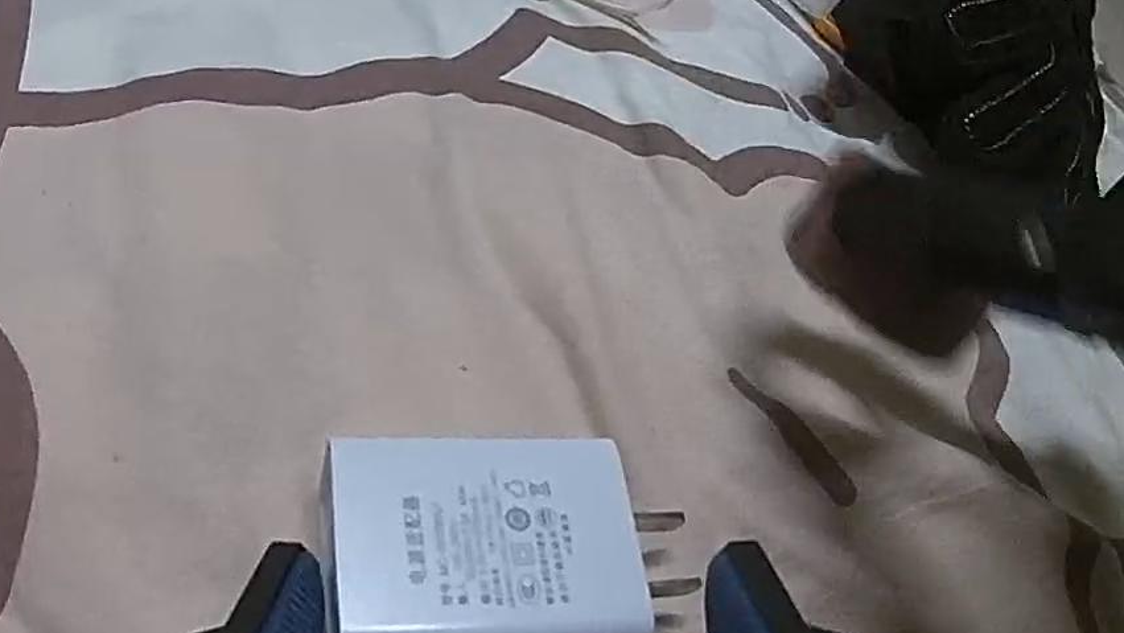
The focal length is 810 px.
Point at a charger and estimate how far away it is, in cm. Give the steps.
Location: (480, 562)
Endpoints: (321, 564), (642, 553)
Size in pixels = √((642 − 321)² + (564 − 553)²) = 321 px
Actual size ≈ 4.6 cm
Distance = focal length × actual size / size in pixels = 810 × 4.6 / 321 = 11.6 cm
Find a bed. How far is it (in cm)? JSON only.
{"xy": [252, 268], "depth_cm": 14.8}
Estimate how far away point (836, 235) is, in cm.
13.6
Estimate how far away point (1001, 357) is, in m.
0.214
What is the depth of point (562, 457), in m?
0.123
